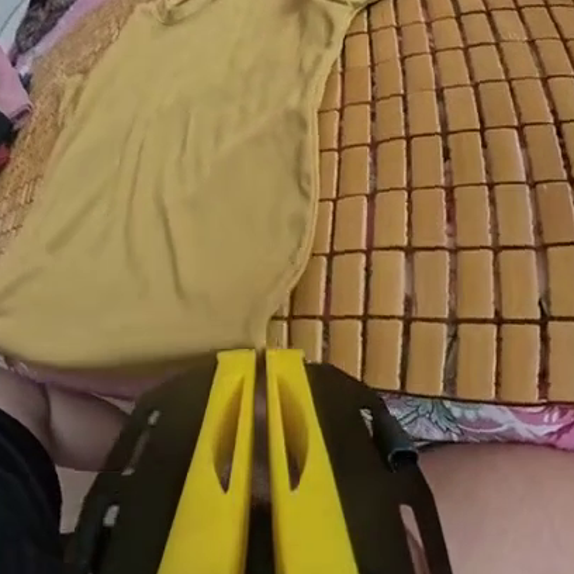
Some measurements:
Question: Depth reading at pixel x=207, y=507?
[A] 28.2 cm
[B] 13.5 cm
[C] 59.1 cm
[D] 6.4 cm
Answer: D

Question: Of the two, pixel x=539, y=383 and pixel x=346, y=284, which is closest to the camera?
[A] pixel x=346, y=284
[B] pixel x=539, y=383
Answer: B

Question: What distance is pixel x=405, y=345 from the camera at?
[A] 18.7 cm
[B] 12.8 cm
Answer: A

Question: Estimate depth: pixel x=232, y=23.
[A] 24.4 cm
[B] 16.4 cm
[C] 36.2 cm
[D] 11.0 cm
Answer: C

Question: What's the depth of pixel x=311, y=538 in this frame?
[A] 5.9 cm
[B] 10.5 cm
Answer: A

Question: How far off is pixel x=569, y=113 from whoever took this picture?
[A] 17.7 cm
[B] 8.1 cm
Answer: A

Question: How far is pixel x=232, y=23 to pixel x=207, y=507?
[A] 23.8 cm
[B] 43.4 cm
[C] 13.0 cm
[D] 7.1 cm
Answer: B

